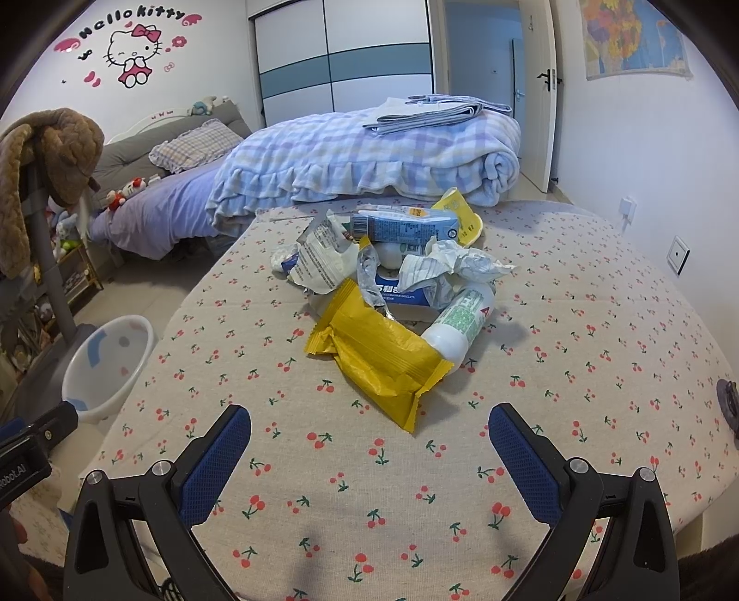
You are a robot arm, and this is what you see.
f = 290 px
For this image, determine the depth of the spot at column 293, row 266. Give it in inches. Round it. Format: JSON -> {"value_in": 12}
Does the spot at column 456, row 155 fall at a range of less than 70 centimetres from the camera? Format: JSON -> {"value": true}
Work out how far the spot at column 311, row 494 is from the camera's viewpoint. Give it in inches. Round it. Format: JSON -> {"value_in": 6}
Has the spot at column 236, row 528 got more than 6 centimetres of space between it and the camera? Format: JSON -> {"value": true}
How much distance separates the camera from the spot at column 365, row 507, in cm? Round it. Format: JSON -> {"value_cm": 14}
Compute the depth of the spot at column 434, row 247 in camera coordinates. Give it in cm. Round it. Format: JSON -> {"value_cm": 25}
